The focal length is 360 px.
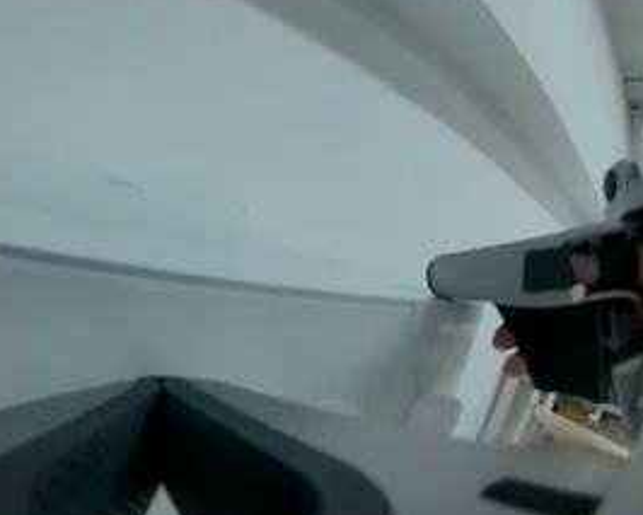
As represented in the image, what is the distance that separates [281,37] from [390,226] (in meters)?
0.406

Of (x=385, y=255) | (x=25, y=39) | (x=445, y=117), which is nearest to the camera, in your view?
(x=25, y=39)

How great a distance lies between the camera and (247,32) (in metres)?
0.438

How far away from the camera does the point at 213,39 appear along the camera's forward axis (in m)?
0.404

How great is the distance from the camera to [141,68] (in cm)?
34.4

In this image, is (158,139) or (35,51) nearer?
(35,51)

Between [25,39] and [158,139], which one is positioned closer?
[25,39]

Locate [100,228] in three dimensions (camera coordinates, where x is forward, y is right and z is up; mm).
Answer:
(349, -239, 28)

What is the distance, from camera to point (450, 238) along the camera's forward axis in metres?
0.946

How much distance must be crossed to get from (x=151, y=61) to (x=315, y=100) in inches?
10.62

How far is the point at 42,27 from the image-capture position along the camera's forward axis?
251mm

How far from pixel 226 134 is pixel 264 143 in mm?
65

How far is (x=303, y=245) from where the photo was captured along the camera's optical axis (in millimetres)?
582

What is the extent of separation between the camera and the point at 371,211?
69.1 cm

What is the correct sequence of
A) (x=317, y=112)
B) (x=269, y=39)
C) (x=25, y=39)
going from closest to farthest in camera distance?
(x=25, y=39) → (x=269, y=39) → (x=317, y=112)

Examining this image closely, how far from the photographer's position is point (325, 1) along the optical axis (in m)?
0.530

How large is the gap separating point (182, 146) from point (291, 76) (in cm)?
21.0

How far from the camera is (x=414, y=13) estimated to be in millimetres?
652

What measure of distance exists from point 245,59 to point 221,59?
39mm

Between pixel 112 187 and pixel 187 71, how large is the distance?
0.572 feet

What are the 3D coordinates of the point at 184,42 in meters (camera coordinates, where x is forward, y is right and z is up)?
(0.375, -0.149, 0.264)

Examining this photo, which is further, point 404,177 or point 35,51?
point 404,177

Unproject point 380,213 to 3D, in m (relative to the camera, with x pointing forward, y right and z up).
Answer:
(0.712, 0.111, 0.079)
